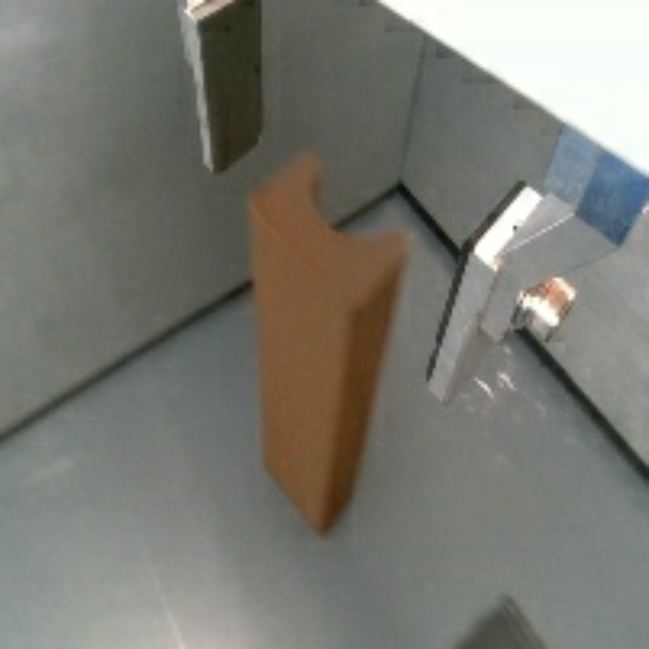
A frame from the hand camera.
In this image, the depth of the surface at [595, 379] is roughly 30.7 cm.
The distance between the lens and the surface at [398, 644] is 24.8 cm.
The camera is separated from the surface at [62, 534] by 25.8 cm.
Between the surface at [53, 511] and the surface at [398, 644], the distance is 18.9 cm.
Between the surface at [276, 479] and the surface at [385, 272], the lens is nearest to the surface at [385, 272].
The surface at [298, 544] lies at roughly 26.6 cm from the camera.
The range from the camera to the surface at [53, 511] is 26.3 cm.
The straight-line distance between the surface at [385, 272] and the surface at [276, 479] is 14.7 cm.
